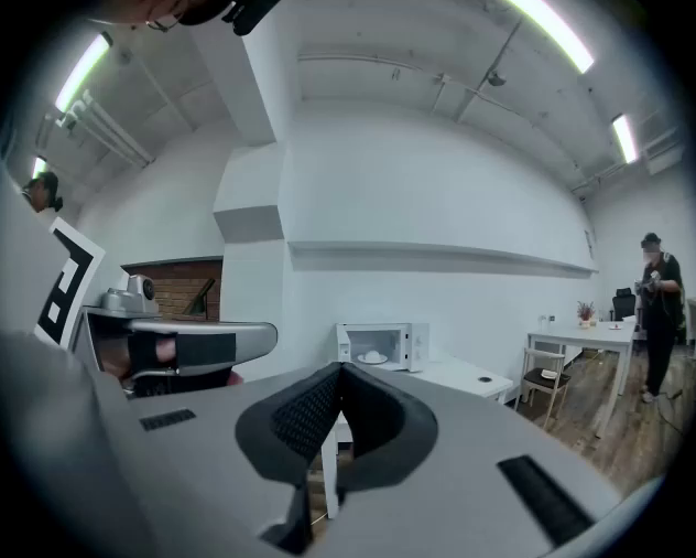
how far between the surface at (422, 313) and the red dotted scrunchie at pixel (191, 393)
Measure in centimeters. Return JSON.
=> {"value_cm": null}
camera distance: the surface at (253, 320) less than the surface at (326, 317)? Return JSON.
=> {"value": true}
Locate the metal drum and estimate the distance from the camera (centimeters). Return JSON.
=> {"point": null, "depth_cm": null}
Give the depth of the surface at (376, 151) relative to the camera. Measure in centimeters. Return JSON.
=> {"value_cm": 109.4}
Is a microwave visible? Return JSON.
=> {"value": true}
